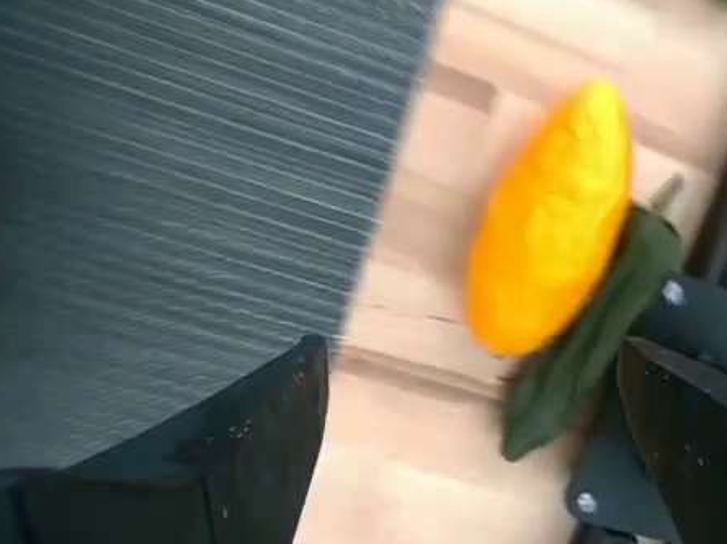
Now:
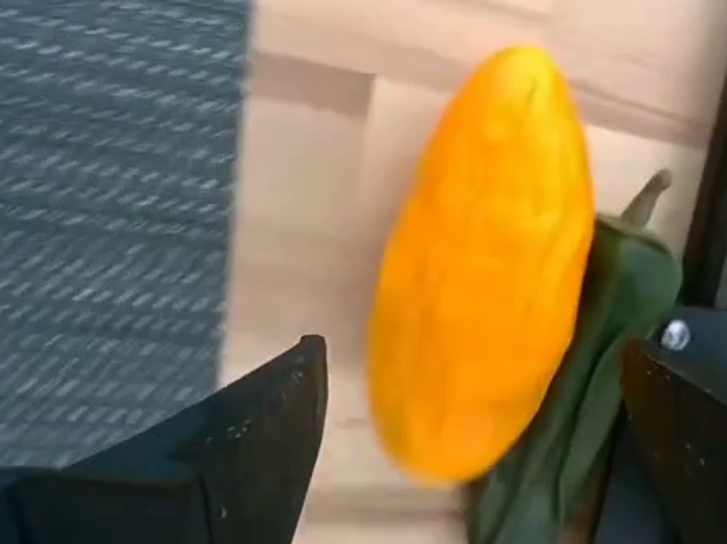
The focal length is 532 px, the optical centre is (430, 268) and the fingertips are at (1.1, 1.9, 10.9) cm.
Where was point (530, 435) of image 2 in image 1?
[561, 345]
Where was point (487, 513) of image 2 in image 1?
[519, 403]
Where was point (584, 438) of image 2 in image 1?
[597, 357]
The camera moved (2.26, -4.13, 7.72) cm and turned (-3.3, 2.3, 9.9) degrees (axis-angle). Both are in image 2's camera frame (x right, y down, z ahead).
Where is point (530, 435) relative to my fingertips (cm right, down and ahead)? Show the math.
Match in image 1: (561, 345)
Lens distortion: small
Corrected for the turn = (561, 345) rotated by (3.3, -2.3, -9.9) degrees = (546, 292)
Shift in y = 292 - 435 = -143 px
Pixels from centre = 292 - 268 = 24 px
Depth = (focal length * move down - pixels from centre * move ahead) / shift = (532 * (-4.13) - 24 * 7.72) / (-143) = (-2197.16 - 185.28) / (-143) = -2382.44 / (-143) = 16.7 cm
Right of the camera = (x - centre x) * depth / focal length = (530 - 430) * 16.7 / 532 = 3.1 cm
Down from the camera = (y - centre y) * depth / focal length = (435 - 268) * 16.7 / 532 = 5.2 cm
From the fingertips = (right, down, depth) - fingertips = (3.1, 5.2, 16.7) - (1.1, 1.9, 10.9) = (2.0, 3.3, 5.8) cm
Between the fingers? no
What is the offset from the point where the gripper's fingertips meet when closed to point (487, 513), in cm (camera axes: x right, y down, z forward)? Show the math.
Match in image 1: (519, 403)
Lens distortion: small
Corrected for the turn = (519, 403) rotated by (3.3, -2.3, -9.9) degrees = (515, 355)
Shift in y = 355 - 513 = -158 px
Pixels from centre = 355 - 268 = 87 px
Depth = (focal length * move down - pixels from centre * move ahead) / shift = (532 * (-4.13) - 87 * 7.72) / (-158) = (-2197.16 - 671.64) / (-158) = -2868.8 / (-158) = 18.2 cm
Right of the camera = (x - centre x) * depth / focal length = (487 - 430) * 18.2 / 532 = 1.9 cm
Down from the camera = (y - centre y) * depth / focal length = (513 - 268) * 18.2 / 532 = 8.4 cm
From the fingertips = (right, down, depth) - fingertips = (1.9, 8.4, 18.2) - (1.1, 1.9, 10.9) = (0.8, 6.5, 7.3) cm
Between the fingers? no
